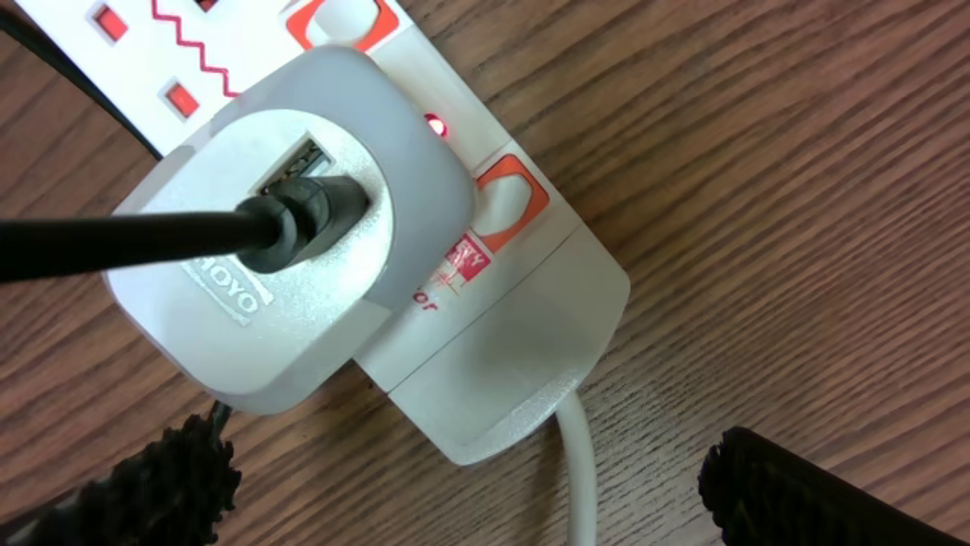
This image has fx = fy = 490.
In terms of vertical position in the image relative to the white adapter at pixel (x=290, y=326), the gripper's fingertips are further down.
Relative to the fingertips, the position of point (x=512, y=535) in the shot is lower.
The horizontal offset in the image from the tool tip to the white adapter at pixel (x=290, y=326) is 3.3 cm to the left.
